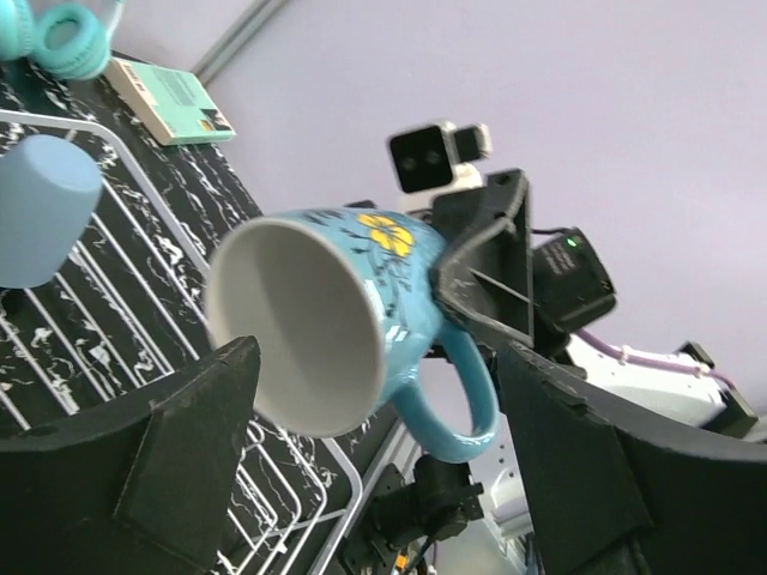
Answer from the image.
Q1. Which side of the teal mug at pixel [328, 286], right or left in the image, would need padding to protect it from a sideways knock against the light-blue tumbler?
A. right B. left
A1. B. left

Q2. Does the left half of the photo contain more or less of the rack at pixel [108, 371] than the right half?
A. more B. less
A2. A. more

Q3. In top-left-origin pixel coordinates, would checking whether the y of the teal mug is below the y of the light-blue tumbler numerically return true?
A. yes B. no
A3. B. no

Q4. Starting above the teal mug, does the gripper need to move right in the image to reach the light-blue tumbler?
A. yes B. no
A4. B. no

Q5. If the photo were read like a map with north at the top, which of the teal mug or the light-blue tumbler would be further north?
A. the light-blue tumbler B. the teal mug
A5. A. the light-blue tumbler

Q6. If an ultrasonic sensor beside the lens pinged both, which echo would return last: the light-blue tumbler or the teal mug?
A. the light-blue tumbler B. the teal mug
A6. A. the light-blue tumbler

